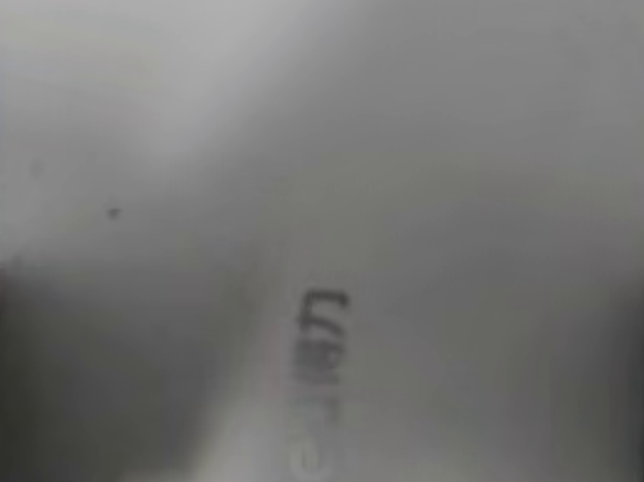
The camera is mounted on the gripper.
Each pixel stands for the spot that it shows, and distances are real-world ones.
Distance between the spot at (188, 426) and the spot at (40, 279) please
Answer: 18 millimetres
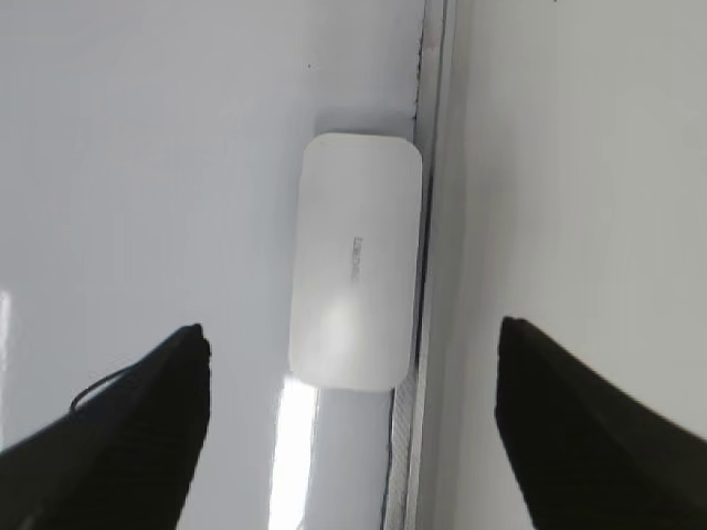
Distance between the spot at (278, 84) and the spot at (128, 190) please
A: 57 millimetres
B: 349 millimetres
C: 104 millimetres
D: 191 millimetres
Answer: C
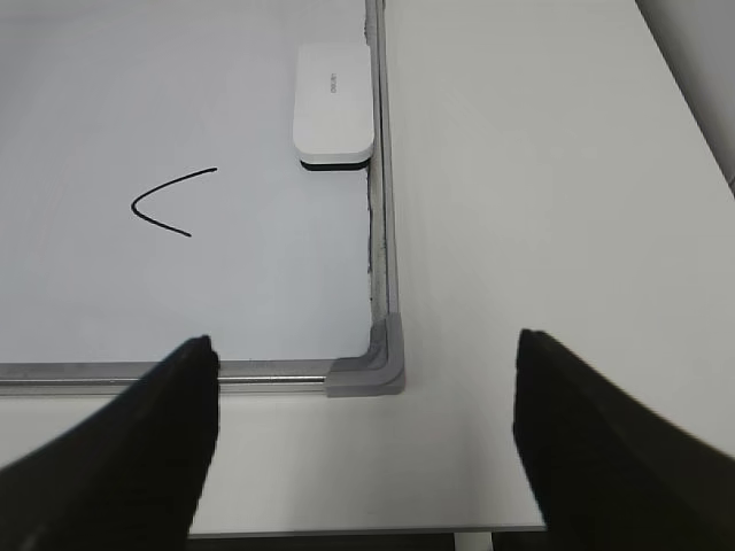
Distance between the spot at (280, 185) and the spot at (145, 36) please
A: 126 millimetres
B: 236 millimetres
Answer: B
